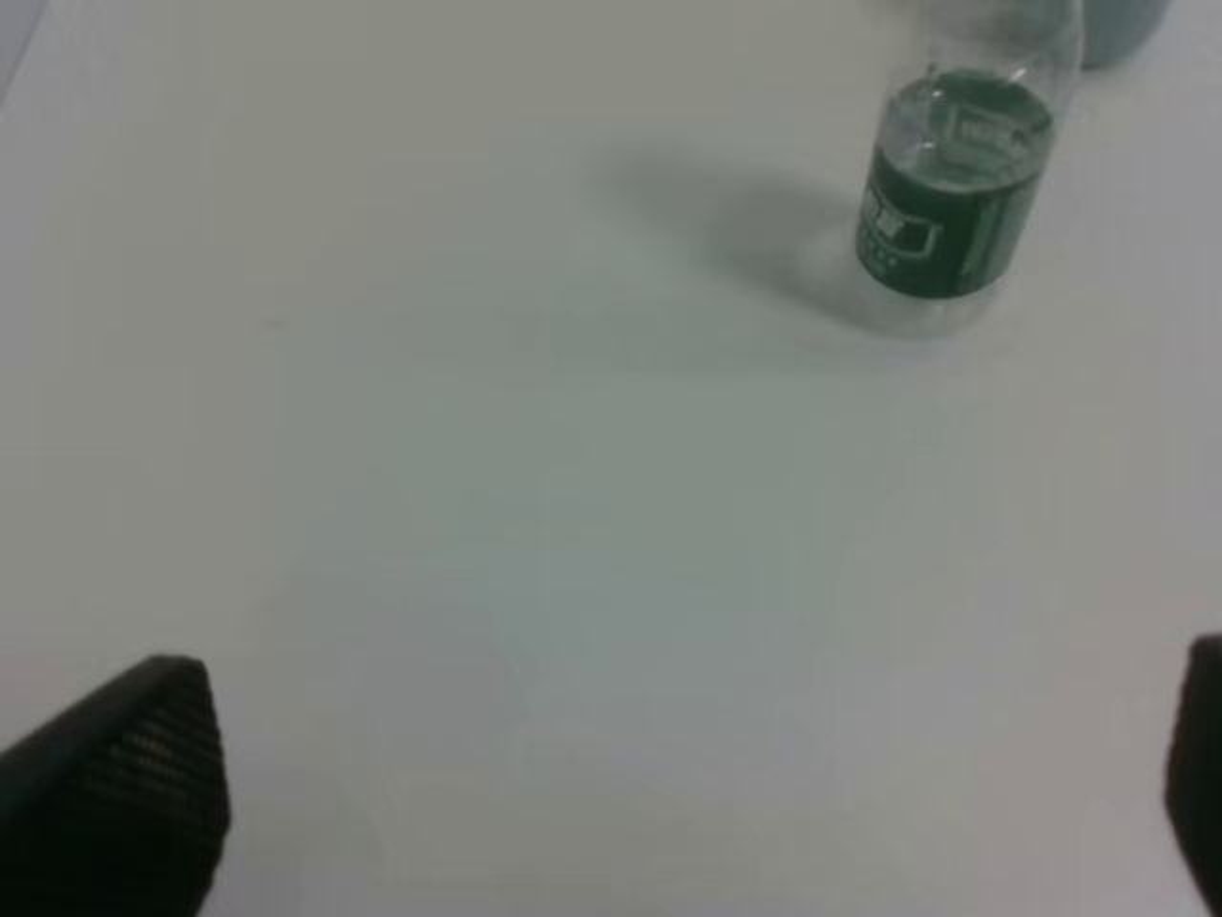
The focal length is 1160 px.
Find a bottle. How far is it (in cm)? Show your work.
Position in the image: (978, 96)
Edge pixels: (879, 129), (1037, 185)
Apparent size = √((1037 − 879)² + (185 − 129)²) = 168 px
Real size ≈ 5.2 cm
Distance = focal length × real size / apparent size = 1160 × 5.2 / 168 = 35.9 cm
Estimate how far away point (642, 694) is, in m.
0.322
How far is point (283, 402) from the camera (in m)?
0.394
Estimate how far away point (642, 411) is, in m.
0.387
